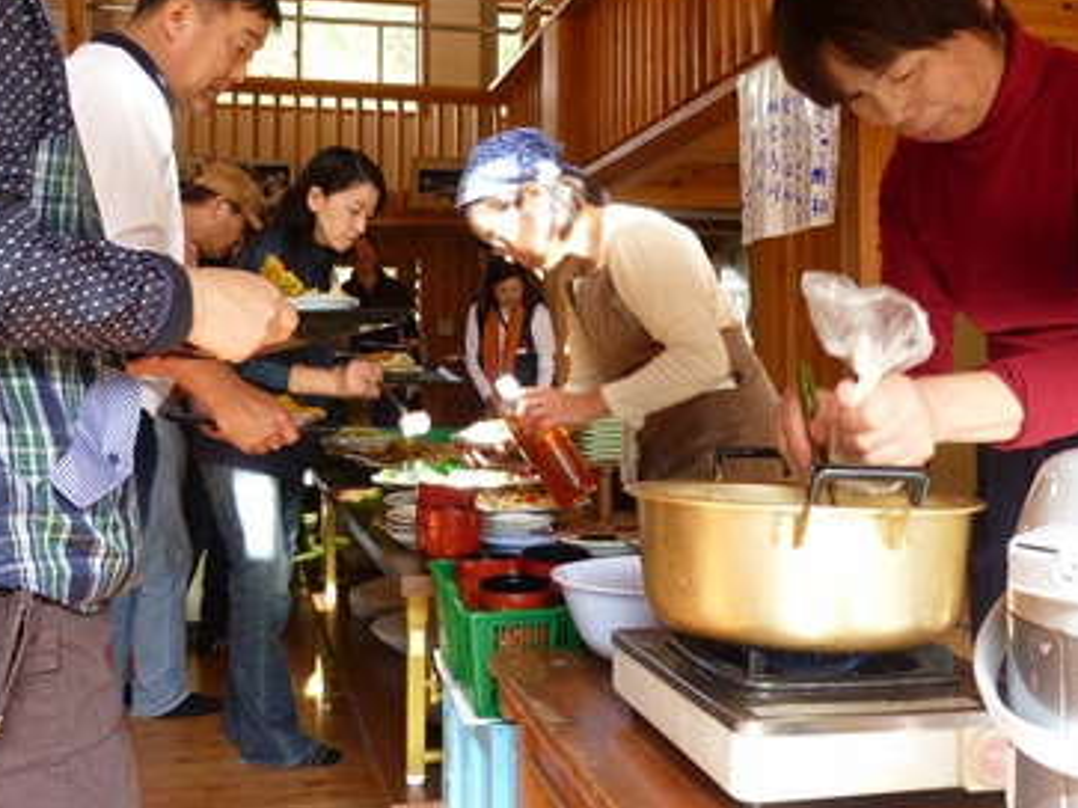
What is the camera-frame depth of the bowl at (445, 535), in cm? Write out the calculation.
Opposite edges: (417, 532), (481, 532)
True size across the line of sight: about 11.2 cm
Size in pixels = 481 - 417 = 64 px
Focal length: about 1110 px
Distance from the camera = focal length * true size / size in pixels = 1110 * 11.2 / 64 = 194.2 cm
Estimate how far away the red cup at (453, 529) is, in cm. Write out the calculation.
Opposite edges: (417, 532), (481, 532)
True size across the line of sight: about 11.1 cm
Size in pixels = 481 - 417 = 64 px
Distance from the camera = focal length * true size / size in pixels = 1110 * 11.1 / 64 = 192.5 cm
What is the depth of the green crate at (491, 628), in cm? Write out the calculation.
Opposite edges: (430, 562), (499, 718)
True size across the line of sight: about 24.3 cm
Size in pixels = sqrt((499 - 430)^2 + (718 - 562)^2) = 171 px
Distance from the camera = focal length * true size / size in pixels = 1110 * 24.3 / 171 = 157.7 cm
